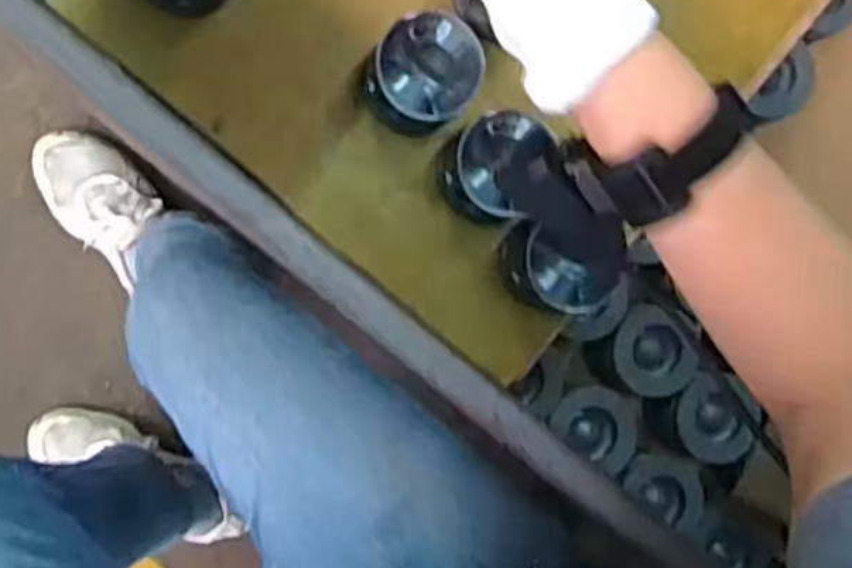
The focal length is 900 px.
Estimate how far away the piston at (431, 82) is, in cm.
75.3
